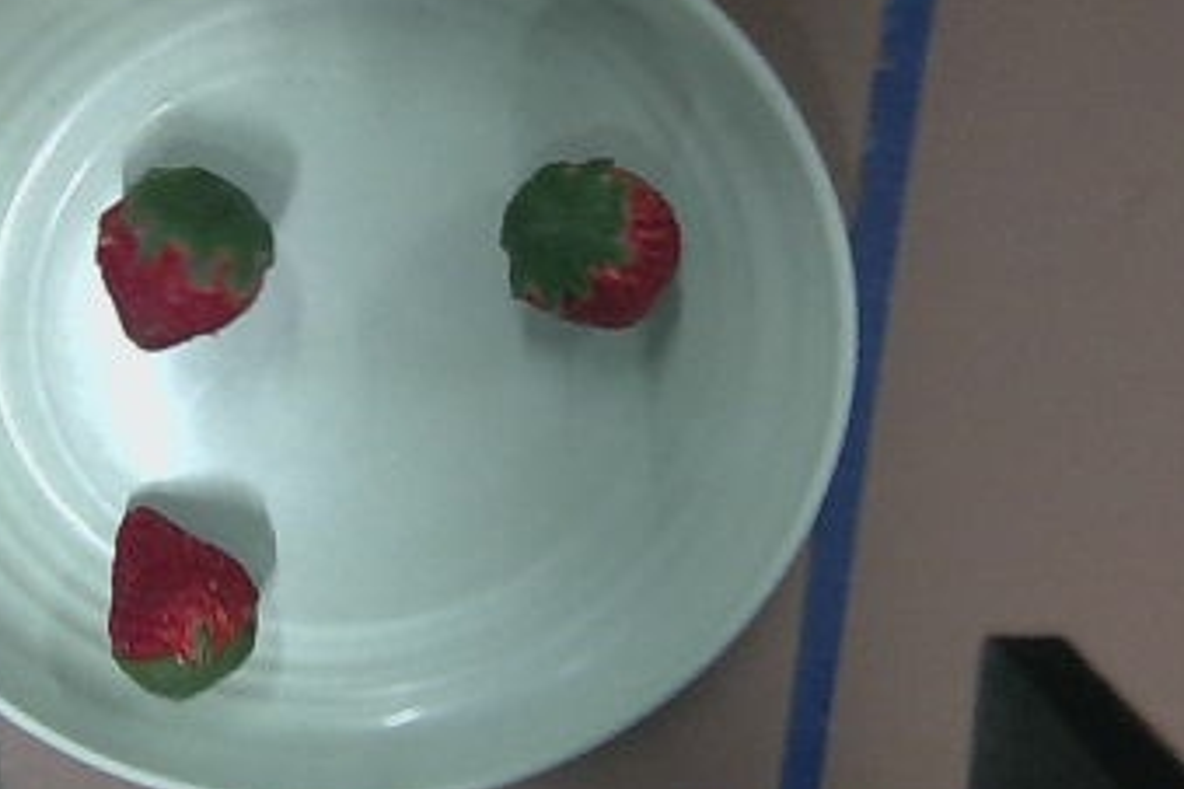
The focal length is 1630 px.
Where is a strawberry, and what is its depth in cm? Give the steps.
Position in the image: (588, 235)
Endpoints: (508, 202), (668, 282)
Span in pixels = √((668 − 508)² + (282 − 202)²) = 179 px
True span ≈ 3.2 cm
Depth = focal length × true span / span in pixels = 1630 × 3.2 / 179 = 29.1 cm
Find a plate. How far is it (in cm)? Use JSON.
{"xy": [511, 521], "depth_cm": 34.2}
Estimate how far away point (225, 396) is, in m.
0.33
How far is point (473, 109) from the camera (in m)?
0.31
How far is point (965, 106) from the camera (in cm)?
31.6
